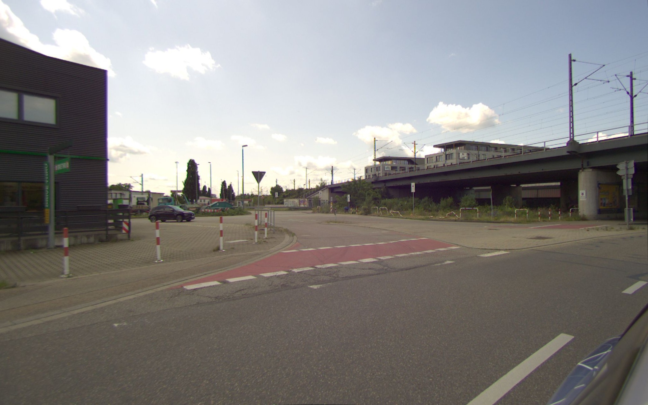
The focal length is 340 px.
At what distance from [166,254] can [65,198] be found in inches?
311

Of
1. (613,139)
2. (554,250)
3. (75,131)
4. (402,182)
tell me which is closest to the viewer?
(554,250)

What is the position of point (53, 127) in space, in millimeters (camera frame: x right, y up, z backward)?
(-11111, 2867, -13972)

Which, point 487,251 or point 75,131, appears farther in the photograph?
point 75,131

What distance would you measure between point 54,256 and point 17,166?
5.85m

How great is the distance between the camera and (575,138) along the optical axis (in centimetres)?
3121

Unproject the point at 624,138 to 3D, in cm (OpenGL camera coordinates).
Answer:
(2534, 484, -2789)

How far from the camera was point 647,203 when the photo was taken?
1383 inches

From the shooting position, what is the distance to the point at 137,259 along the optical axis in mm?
9253

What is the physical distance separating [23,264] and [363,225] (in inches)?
718

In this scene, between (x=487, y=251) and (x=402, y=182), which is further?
(x=402, y=182)

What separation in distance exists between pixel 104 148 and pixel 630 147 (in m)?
39.7

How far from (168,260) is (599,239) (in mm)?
16063

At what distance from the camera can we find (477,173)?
154 feet

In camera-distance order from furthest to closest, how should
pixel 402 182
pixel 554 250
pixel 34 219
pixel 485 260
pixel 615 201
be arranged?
pixel 402 182, pixel 615 201, pixel 34 219, pixel 554 250, pixel 485 260

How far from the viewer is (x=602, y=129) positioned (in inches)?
1164

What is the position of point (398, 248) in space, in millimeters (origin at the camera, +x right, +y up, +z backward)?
(2473, -1519, -10551)

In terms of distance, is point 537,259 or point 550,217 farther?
point 550,217

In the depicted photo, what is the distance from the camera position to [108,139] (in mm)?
15483

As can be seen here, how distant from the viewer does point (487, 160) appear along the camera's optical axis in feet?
139

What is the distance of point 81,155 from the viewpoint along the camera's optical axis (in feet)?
48.2

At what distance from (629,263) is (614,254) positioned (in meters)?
1.52

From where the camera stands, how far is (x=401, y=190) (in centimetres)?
7402
